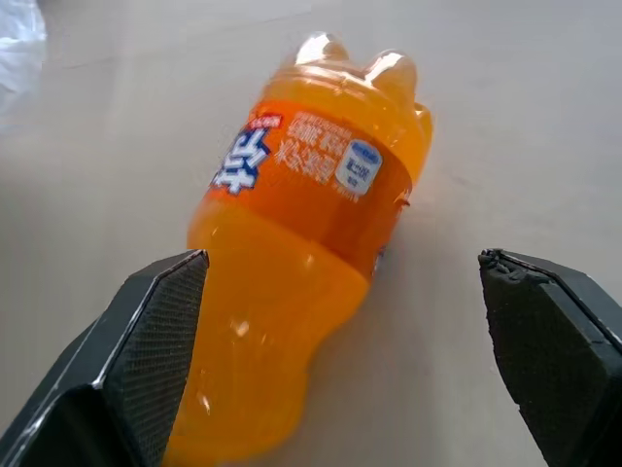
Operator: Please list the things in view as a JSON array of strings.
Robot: ["bottle of orange drink", "two gripper jaws", "clear plastic item", "pale surface"]
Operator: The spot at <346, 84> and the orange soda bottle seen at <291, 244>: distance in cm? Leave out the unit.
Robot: 5.4
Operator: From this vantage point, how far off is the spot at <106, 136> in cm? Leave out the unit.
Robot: 21.3
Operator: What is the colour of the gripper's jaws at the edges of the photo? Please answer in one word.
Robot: Black
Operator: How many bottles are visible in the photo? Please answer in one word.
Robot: One
